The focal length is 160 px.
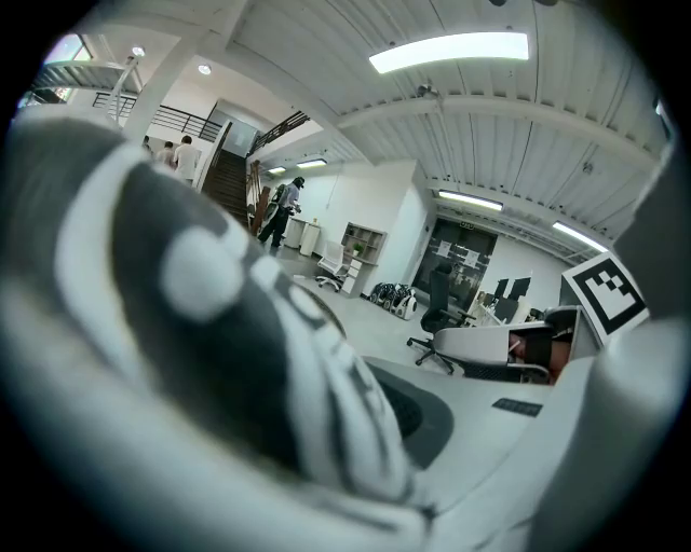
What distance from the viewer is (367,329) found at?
188.1cm

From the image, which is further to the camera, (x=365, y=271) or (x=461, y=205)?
(x=461, y=205)

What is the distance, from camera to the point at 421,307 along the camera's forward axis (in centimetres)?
380.6

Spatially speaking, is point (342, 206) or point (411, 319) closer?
point (411, 319)

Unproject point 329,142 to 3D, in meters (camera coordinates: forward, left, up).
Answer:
(2.862, 0.289, 2.769)

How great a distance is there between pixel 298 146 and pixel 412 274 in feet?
14.641

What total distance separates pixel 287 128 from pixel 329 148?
67.39 inches

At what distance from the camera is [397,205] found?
2.647 metres

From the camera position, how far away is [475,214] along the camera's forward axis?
3.354m

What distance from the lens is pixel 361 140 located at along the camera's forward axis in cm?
242.1

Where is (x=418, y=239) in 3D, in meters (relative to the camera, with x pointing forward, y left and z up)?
(3.848, -1.881, 0.878)

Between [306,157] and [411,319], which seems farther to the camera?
[306,157]

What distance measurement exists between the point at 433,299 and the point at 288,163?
533.9cm

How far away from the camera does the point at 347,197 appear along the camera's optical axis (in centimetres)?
335.6

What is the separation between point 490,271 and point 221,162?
8.816 m

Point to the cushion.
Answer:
(215,357)

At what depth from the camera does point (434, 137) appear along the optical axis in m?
1.728

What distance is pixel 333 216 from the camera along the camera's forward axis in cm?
356.3
